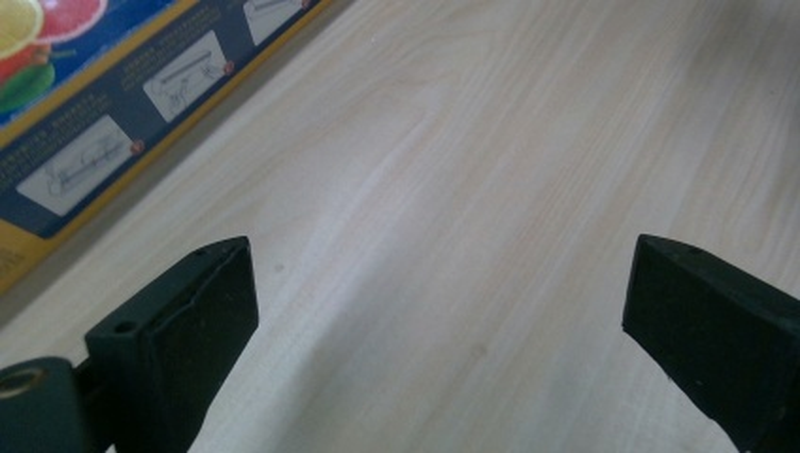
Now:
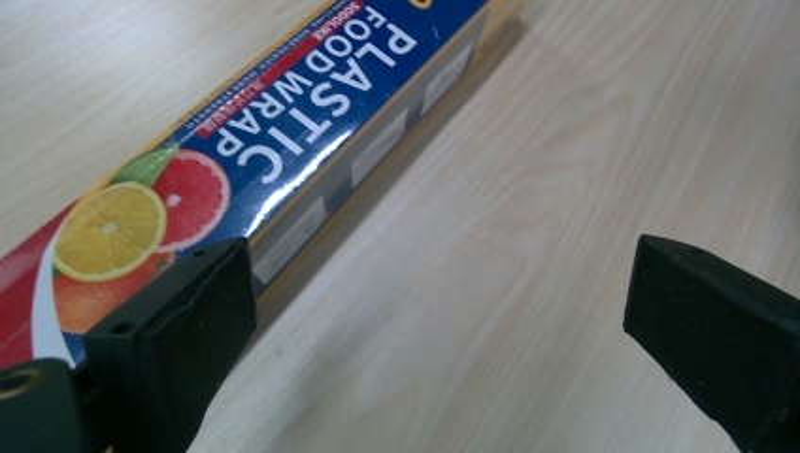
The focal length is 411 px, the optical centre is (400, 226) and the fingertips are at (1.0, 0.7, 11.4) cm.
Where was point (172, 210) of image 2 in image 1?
[49, 12]
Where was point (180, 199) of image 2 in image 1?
[57, 3]
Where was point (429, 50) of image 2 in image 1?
out of view
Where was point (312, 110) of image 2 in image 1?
out of view
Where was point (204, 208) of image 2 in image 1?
[82, 12]
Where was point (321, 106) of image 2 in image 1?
out of view
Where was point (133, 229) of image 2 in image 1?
[9, 24]
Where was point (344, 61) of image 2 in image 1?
out of view
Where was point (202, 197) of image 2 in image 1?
[80, 2]
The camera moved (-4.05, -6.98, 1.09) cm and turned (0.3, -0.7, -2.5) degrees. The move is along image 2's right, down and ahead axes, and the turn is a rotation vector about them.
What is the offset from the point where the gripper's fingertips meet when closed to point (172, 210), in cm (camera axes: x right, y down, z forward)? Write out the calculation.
Same point in image 1: (49, 12)
Lens distortion: small
Without the rotation = (49, 12) rotated by (-0.3, 0.7, 2.5) degrees = (68, 2)
Shift in y = 2 - 210 = -208 px
Pixels from centre = 2 - 226 = -224 px
Depth = (focal length * move down - pixels from centre * move ahead) / shift = (411 * (-6.98) - (-224) * 1.09) / (-208) = (-2868.78 - (-244.16)) / (-208) = -2624.62 / (-208) = 12.6 cm
Right of the camera = (x - centre x) * depth / focal length = (172 - 400) * 12.6 / 411 = -7.0 cm
Down from the camera = (y - centre y) * depth / focal length = (210 - 226) * 12.6 / 411 = -0.5 cm
Offset = (right, down, depth) - fingertips = (-7.0, -0.5, 12.6) - (1.0, 0.7, 11.4) = (-8.0, -1.2, 1.2) cm
Between the fingers? no
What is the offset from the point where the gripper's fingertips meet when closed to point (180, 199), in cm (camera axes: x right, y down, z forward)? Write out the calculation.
Same point in image 1: (57, 3)
Lens distortion: small
Without the rotation = (57, 3) rotated by (-0.3, 0.7, 2.5) degrees = (76, -6)
Shift in y = -6 - 199 = -205 px
Pixels from centre = -6 - 226 = -232 px
Depth = (focal length * move down - pixels from centre * move ahead) / shift = (411 * (-6.98) - (-232) * 1.09) / (-205) = (-2868.78 - (-252.88)) / (-205) = -2615.9 / (-205) = 12.8 cm
Right of the camera = (x - centre x) * depth / focal length = (180 - 400) * 12.8 / 411 = -6.9 cm
Down from the camera = (y - centre y) * depth / focal length = (199 - 226) * 12.8 / 411 = -0.8 cm
Offset = (right, down, depth) - fingertips = (-6.9, -0.8, 12.8) - (1.0, 0.7, 11.4) = (-7.9, -1.5, 1.4) cm
Between the fingers? no
